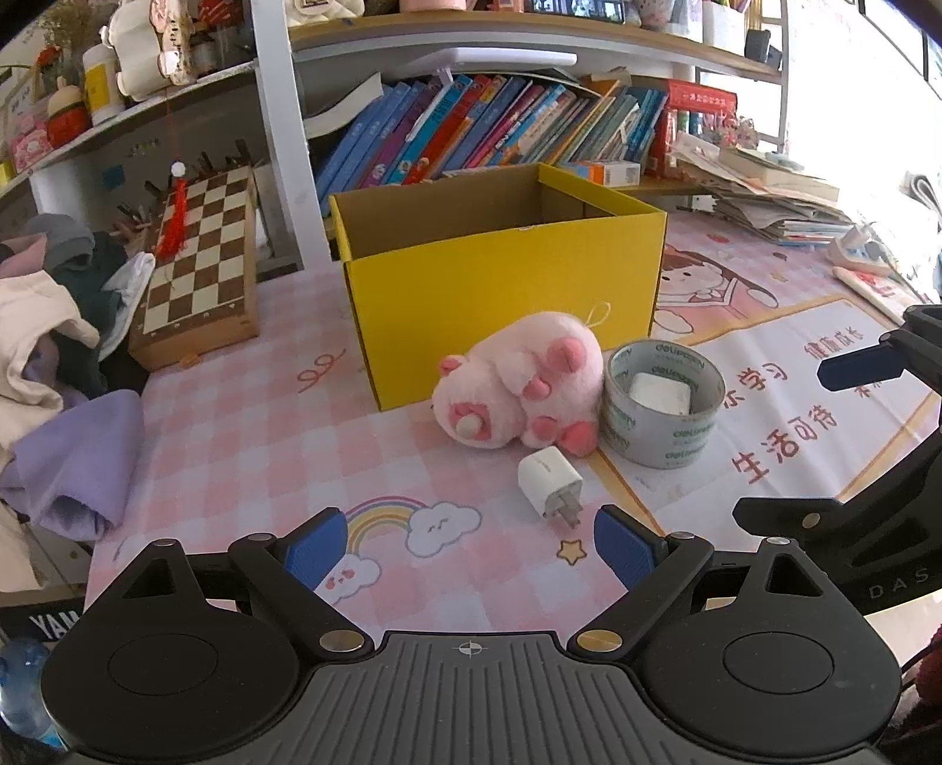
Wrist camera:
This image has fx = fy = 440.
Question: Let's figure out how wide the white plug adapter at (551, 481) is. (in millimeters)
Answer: Looks like 31 mm.

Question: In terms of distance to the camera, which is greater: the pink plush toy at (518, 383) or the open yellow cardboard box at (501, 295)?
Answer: The open yellow cardboard box is the more distant one.

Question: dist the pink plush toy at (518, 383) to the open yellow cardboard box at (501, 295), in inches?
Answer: The distance is about 2.9 in.

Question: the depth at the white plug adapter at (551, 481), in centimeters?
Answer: I'd estimate 23.0 cm.

